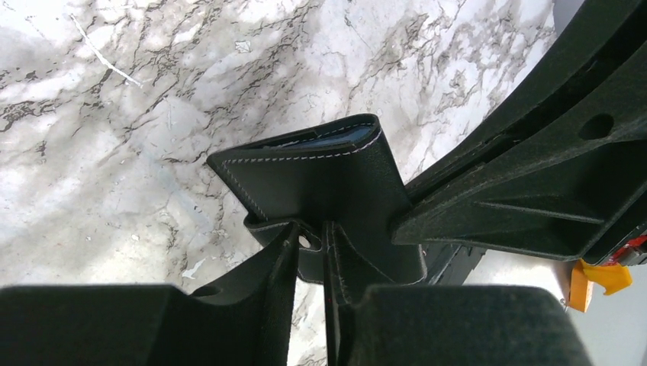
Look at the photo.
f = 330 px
The surface at (439, 258) sits 413 mm from the camera.
From the lens, the surface at (445, 178) is about 136 mm away.
From where the picture was taken, the surface at (434, 53) is about 351 mm away.
The scene depth at the surface at (181, 235) is 219 mm.
